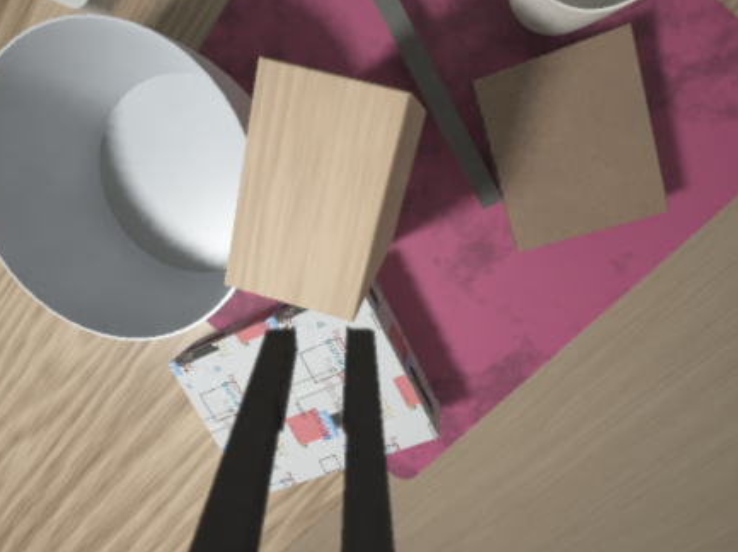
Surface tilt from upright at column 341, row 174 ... 90 deg
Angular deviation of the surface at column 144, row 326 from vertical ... 3 deg
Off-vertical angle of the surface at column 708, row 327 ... 90 deg
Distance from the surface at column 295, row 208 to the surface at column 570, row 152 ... 20.6 centimetres
